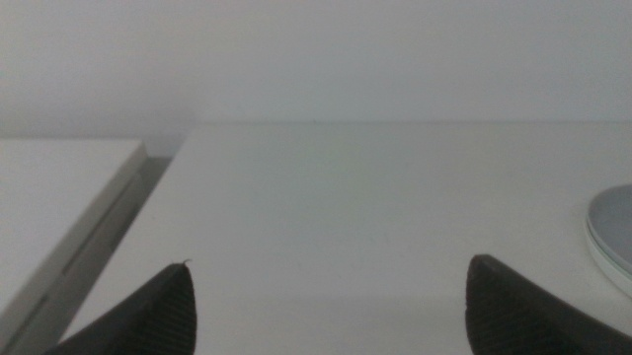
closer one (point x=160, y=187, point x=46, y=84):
point x=160, y=187
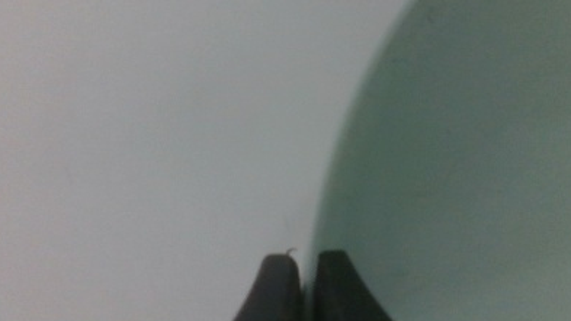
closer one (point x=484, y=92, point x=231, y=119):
point x=484, y=92
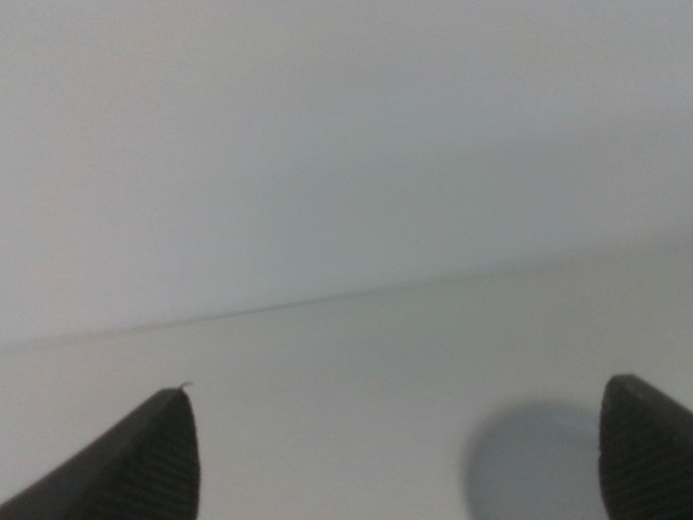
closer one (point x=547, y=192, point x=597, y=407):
point x=597, y=407
